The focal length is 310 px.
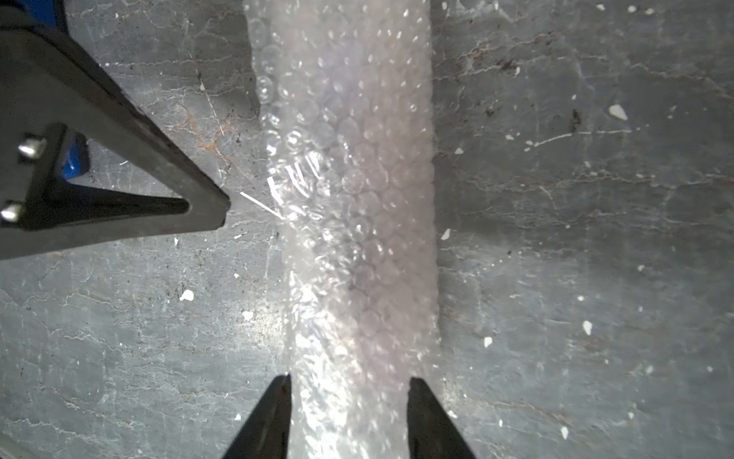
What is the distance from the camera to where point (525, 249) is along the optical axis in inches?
6.95

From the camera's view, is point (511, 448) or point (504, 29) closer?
point (504, 29)

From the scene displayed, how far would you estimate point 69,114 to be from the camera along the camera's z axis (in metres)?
0.086

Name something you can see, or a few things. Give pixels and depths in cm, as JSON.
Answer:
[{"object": "bench", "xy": [595, 226], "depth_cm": 16.8}]

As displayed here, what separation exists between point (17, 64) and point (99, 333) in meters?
0.248

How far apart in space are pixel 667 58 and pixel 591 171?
2.34 inches

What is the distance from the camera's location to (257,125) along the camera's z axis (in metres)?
0.202

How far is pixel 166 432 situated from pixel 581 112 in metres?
0.349

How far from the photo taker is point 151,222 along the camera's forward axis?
118mm

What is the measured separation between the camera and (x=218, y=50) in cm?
20.3

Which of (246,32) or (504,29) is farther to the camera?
(246,32)

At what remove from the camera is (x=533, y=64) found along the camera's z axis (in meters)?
0.167

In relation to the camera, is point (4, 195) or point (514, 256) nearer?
point (4, 195)

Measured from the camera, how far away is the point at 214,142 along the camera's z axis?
0.689 ft

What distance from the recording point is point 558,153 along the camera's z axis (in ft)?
0.553

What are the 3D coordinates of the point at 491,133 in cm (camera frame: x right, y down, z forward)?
(6.9, -5.0, 17.4)

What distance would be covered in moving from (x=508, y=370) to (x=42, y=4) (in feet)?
1.311

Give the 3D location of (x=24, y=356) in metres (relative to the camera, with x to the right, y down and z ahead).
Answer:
(-0.310, 0.106, 0.270)
